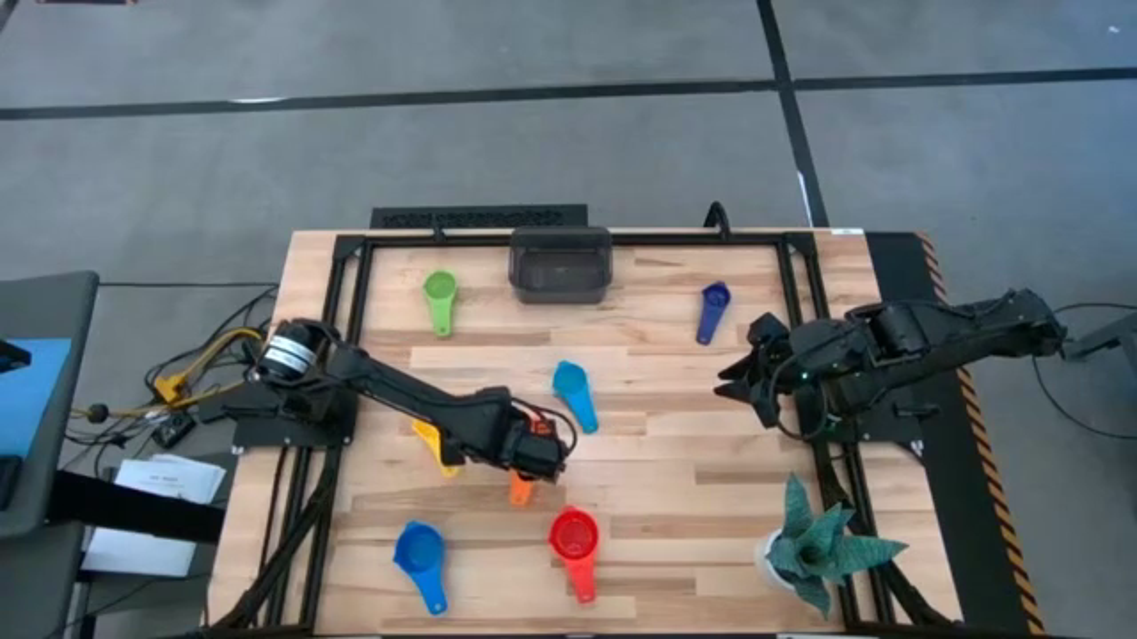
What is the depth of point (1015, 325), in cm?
70.1
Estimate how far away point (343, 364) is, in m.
0.650
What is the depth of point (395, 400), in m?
0.671
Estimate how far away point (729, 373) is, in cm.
85.6
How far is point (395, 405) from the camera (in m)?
0.677
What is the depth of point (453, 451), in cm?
88.1
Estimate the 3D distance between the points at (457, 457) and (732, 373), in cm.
44.1
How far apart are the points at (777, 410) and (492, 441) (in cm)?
36.8
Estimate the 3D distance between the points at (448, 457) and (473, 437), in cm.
20.2
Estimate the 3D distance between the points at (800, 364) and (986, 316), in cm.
22.9
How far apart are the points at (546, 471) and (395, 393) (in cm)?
22.8
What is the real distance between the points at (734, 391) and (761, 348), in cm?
9.1
